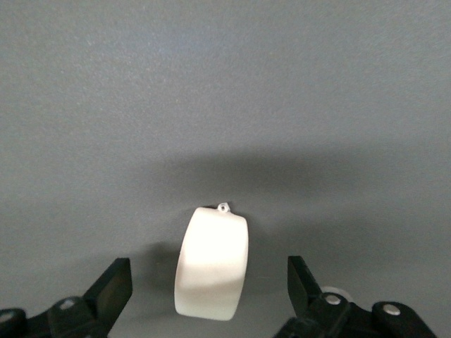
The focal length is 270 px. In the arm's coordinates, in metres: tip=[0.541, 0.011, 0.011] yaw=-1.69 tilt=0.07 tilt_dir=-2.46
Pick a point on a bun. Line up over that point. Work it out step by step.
Bun: at (213, 263)
Going straight down, the gripper lands at: (210, 275)
Error right in the image ≈ 0.002 m
Error up in the image ≈ 0.015 m
Image right, in the arm's axes = (cos(yaw), sin(yaw)) = (cos(-1.69), sin(-1.69)) = (-0.119, -0.993)
Image up, in the arm's axes = (-sin(yaw), cos(yaw)) = (0.993, -0.119)
Move = error right × image right + error up × image up = 0.002 × (-0.119, -0.993) + 0.015 × (0.993, -0.119) = (0.015, -0.004) m
Target = tip + move = (0.541, 0.011) + (0.015, -0.004) = (0.556, 0.007) m
Distance to move = √(0.015² + (-0.004)²) = 0.016 m
Already lined up (within 0.02 m)? 0.016 < 0.02, so yes
